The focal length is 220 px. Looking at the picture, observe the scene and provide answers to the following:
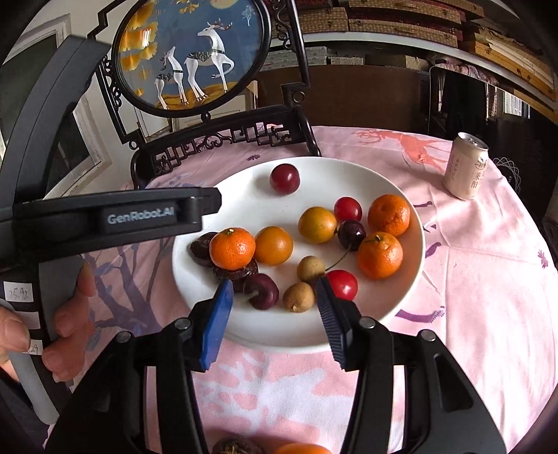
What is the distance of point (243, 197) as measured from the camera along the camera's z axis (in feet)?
0.939

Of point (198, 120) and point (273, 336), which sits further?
point (198, 120)

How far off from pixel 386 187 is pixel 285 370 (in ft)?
0.723

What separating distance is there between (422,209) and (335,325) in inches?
9.11

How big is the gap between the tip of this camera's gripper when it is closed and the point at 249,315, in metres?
0.062

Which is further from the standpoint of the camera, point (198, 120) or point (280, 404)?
point (198, 120)

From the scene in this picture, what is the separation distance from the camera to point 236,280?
0.178 meters

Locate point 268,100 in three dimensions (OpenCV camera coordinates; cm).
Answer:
(-4.0, -68.7, 101.3)

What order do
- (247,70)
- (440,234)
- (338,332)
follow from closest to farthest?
(338,332) → (440,234) → (247,70)

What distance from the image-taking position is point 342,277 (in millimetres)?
153

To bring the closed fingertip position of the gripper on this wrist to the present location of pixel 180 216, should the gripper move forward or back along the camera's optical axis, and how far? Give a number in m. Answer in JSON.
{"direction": "back", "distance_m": 0.046}

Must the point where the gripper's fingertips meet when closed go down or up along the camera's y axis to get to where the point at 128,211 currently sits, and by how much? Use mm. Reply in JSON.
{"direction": "up", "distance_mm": 43}

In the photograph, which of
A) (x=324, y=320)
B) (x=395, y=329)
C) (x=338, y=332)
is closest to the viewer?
(x=338, y=332)

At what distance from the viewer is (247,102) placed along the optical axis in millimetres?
1000

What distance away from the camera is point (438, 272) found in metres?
0.167

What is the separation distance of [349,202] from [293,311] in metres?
0.125

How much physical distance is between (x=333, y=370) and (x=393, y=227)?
136 millimetres

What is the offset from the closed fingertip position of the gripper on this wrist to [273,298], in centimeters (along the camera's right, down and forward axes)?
(-0.3, 2.0, 3.8)

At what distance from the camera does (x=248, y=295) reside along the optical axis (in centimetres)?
17.3

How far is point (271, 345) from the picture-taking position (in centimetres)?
12.6

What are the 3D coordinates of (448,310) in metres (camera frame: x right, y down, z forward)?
(0.157, 0.075, 0.138)

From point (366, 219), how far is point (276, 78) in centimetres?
103.6

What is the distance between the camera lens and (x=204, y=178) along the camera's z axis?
37.0 centimetres

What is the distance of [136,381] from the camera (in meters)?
0.048

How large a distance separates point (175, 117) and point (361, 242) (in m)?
0.384

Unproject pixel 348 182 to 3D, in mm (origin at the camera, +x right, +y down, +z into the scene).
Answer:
(95, -60, 266)
